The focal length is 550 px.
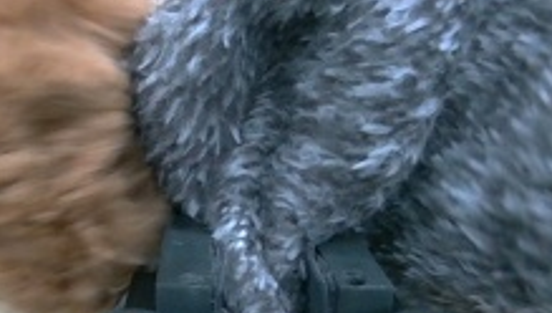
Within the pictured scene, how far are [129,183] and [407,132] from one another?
0.146 ft

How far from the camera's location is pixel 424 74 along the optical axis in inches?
3.12

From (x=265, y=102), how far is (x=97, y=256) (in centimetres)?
3.8

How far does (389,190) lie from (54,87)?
0.177ft

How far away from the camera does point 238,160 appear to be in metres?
0.088

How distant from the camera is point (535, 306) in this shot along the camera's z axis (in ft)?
0.296

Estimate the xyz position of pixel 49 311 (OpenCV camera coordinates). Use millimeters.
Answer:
(-42, 29, 95)

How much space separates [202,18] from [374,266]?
1.71 inches

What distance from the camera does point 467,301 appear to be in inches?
3.73

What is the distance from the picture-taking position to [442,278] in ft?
0.312

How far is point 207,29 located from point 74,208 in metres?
0.036

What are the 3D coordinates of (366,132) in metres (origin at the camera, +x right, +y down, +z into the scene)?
(0.013, -0.003, 0.081)

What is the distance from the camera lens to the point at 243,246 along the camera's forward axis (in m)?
0.085

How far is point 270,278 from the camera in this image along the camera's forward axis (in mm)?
85

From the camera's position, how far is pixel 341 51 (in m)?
0.080

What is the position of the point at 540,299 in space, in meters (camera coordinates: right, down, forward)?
(0.041, 0.022, 0.089)

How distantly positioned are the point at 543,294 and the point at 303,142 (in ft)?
0.144

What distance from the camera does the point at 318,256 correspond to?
0.085 metres
